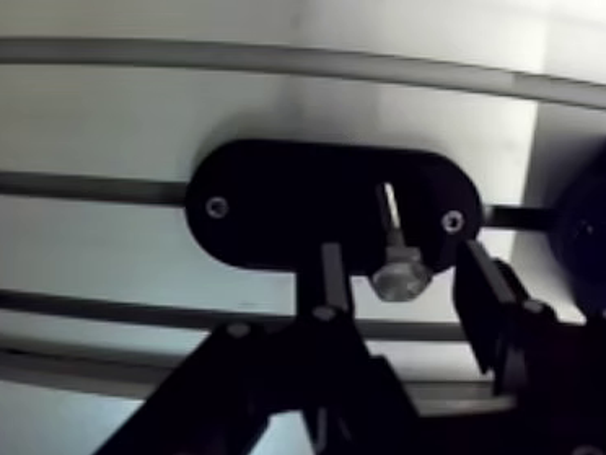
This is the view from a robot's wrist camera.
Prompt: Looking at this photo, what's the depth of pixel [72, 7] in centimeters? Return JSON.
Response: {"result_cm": 19.5}

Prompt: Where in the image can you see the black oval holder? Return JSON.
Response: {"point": [272, 206]}

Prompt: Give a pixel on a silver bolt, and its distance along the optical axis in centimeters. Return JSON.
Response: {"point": [396, 247], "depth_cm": 18.2}

